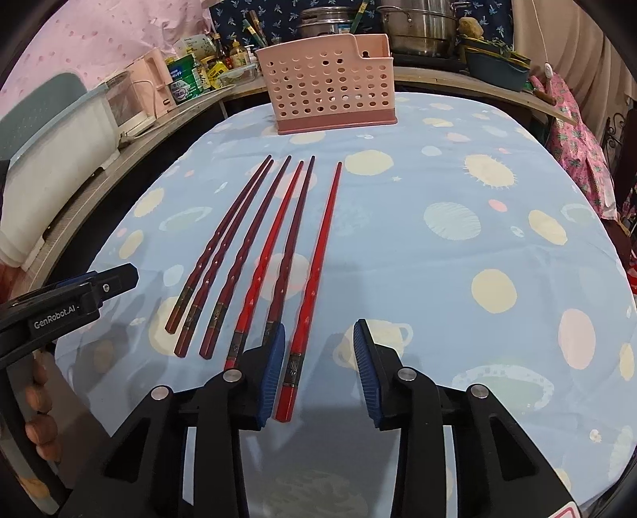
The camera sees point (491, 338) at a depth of 12 centimetres.
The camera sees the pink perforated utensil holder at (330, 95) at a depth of 28 centimetres.
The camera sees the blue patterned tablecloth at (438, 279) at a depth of 15 centimetres.
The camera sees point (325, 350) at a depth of 13 centimetres.
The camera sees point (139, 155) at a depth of 33 centimetres.
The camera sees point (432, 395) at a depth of 6 centimetres.
